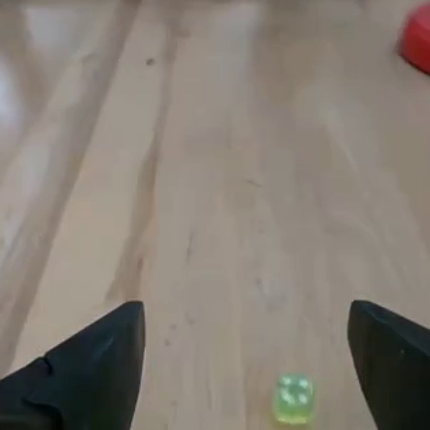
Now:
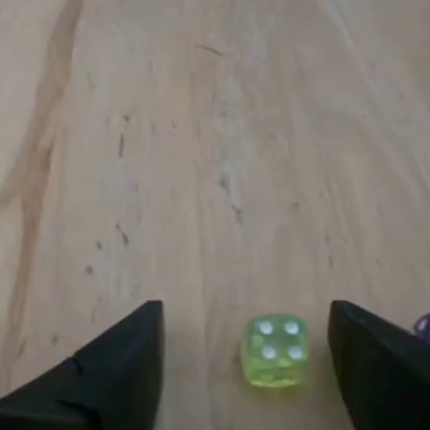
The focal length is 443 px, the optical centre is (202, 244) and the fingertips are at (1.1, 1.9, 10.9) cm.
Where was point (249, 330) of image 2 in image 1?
[275, 383]
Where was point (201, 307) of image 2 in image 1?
[240, 369]
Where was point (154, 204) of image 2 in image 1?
[210, 297]
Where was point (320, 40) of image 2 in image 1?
[334, 171]
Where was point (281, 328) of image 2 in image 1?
[297, 381]
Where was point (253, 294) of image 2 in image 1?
[278, 359]
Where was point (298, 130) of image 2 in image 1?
[314, 241]
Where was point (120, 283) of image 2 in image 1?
[187, 352]
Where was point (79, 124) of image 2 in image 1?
[160, 241]
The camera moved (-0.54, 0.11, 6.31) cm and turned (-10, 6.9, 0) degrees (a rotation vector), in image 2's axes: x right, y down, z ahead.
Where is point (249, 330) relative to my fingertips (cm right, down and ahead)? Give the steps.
In image 1: (275, 383)
Lens distortion: small
Without the rotation = (275, 383) rotated by (10, -6.9, 0) degrees = (219, 300)
Disparity in x = 219 - 249 = -30 px
Pixels from centre = 219 - 202 = 17 px
Depth = (focal length * move right - pixels from centre * move ahead) / disparity = (443 * (-0.54) - 17 * 6.31) / (-30) = (-239.22 - 107.27) / (-30) = -346.49 / (-30) = 11.5 cm
Right of the camera = (x - centre x) * depth / focal length = (249 - 202) * 11.5 / 443 = 1.2 cm
Down from the camera = (y - centre y) * depth / focal length = (330 - 244) * 11.5 / 443 = 2.2 cm
From the fingertips = (right, down, depth) - fingertips = (1.2, 2.2, 11.5) - (1.1, 1.9, 10.9) = (0.1, 0.3, 0.6) cm
Between the fingers? yes
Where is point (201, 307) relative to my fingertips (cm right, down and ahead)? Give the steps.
In image 1: (240, 369)
Lens distortion: small
Without the rotation = (240, 369) rotated by (10, -6.9, 0) degrees = (186, 288)
Disparity in y = 288 - 307 = -19 px
Pixels from centre = 288 - 244 = 44 px
Depth = (focal length * move down - pixels from centre * move ahead) / disparity = (443 * 0.11 - 44 * 6.31) / (-19) = (48.73 - 277.64) / (-19) = -228.91 / (-19) = 12.0 cm
Right of the camera = (x - centre x) * depth / focal length = (201 - 202) * 12.0 / 443 = 0.0 cm
Down from the camera = (y - centre y) * depth / focal length = (307 - 244) * 12.0 / 443 = 1.7 cm
From the fingertips = (right, down, depth) - fingertips = (0.0, 1.7, 12.0) - (1.1, 1.9, 10.9) = (-1.1, -0.2, 1.1) cm
Between the fingers? maybe
